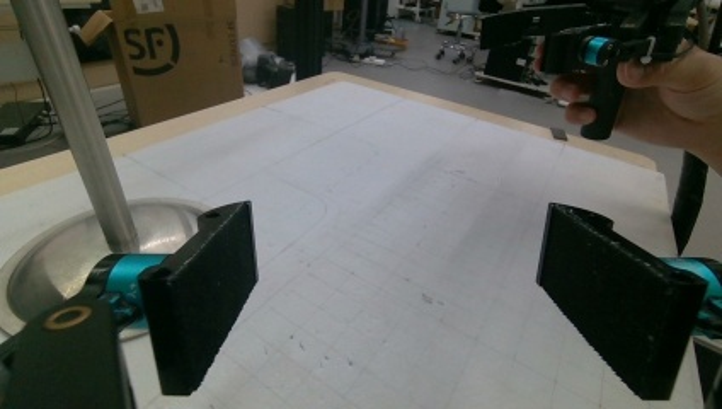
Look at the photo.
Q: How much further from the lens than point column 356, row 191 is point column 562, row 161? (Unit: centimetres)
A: 10.6 cm
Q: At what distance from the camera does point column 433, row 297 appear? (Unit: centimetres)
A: 26.2 cm
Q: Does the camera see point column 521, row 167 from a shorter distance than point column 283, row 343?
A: no
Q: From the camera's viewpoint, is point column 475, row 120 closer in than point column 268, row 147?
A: no
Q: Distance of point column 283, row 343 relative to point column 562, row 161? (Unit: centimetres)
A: 42.0 cm
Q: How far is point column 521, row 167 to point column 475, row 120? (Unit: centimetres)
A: 14.8 cm
